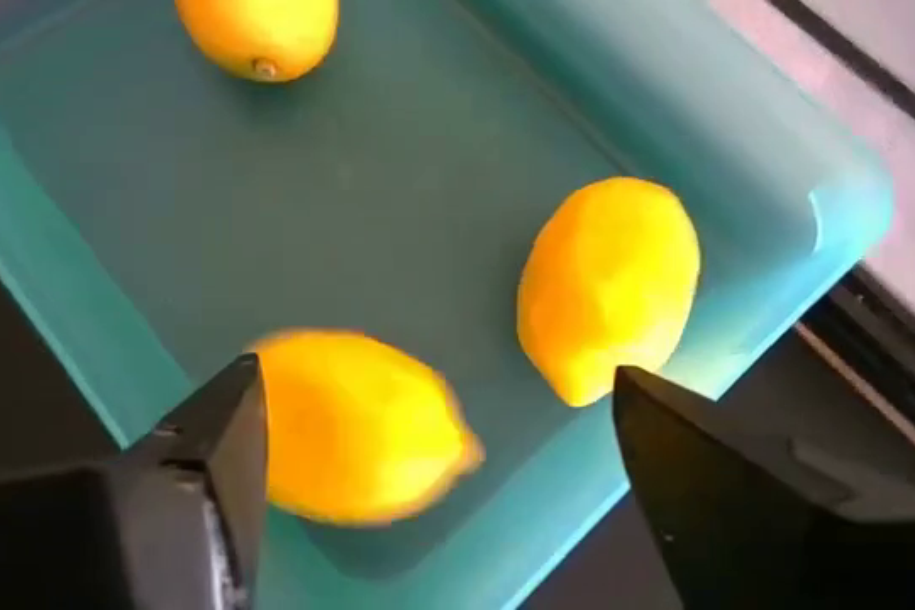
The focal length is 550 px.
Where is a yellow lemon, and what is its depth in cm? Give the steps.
Pixel: (266, 39)
Edges: (195, 41), (332, 41)
Size in pixels = 332 − 195 = 137 px
Actual size ≈ 4.7 cm
Distance = focal length × actual size / size in pixels = 550 × 4.7 / 137 = 18.9 cm
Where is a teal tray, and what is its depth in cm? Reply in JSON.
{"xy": [194, 209], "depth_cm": 21.1}
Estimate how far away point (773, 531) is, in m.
0.063
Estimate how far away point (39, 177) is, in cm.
20.9
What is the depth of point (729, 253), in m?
0.199
